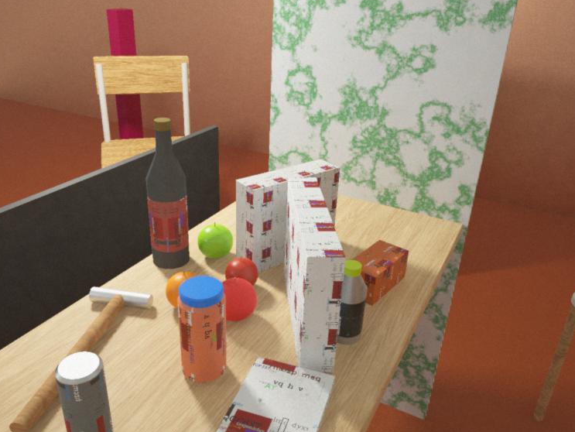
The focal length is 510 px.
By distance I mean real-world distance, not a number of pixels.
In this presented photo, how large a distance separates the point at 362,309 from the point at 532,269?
190.3 centimetres

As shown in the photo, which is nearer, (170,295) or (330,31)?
(170,295)

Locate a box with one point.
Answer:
[313, 275]

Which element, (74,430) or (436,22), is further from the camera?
(436,22)

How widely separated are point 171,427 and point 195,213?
3.051ft

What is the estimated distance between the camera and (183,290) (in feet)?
2.340

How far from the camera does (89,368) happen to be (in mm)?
595

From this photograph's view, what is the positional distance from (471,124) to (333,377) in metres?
0.719

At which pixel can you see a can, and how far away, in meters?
(84, 400), 0.593 meters

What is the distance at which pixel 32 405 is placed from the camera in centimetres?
68.1

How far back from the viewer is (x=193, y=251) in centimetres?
111.1

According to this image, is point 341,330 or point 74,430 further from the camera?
point 341,330

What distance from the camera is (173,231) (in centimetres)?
100.8

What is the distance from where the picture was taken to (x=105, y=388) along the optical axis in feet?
2.030

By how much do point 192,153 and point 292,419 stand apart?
0.949 metres

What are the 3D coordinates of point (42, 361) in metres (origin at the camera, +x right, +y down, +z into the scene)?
(-0.379, 0.225, 0.791)

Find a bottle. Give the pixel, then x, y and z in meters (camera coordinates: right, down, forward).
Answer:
(167, 203), at (-0.230, -0.024, 0.978)

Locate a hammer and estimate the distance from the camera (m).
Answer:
(82, 345), 0.791 m

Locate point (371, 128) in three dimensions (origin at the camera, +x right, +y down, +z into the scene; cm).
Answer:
(21.5, -22.4, 130.9)

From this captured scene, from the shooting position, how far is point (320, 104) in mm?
1351

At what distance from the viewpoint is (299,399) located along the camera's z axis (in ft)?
2.371
